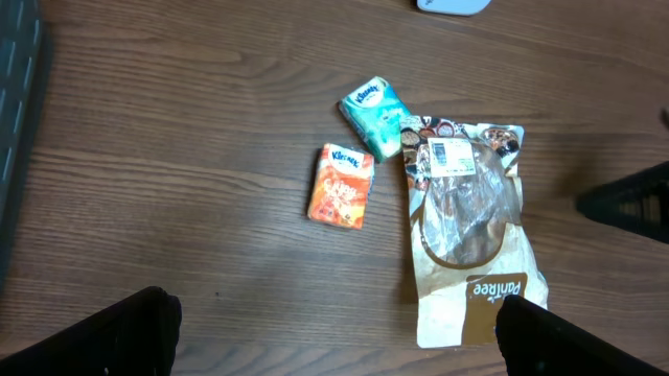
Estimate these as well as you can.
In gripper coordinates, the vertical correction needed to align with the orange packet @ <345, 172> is 55 millimetres down.
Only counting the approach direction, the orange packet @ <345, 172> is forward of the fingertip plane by 223 millimetres.
